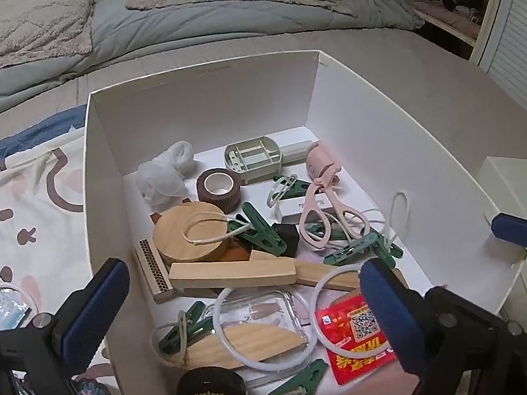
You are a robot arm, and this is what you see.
Q1. If the camera were centred on the red packet @ column 348, row 323 and should pan to centre the brown tape roll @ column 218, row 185, which pan direction would be an error, right or left?
A1. right

Q2. Suppose the brown tape roll leans over sideways onto the red packet @ column 348, row 323. Which side of the brown tape roll should be propped, right or left, camera's view?
A2. right

Q3. For a time-of-flight sensor at the lens, would the brown tape roll or the red packet @ column 348, row 323 return its echo later? Answer the brown tape roll or the red packet @ column 348, row 323.
A3. the brown tape roll

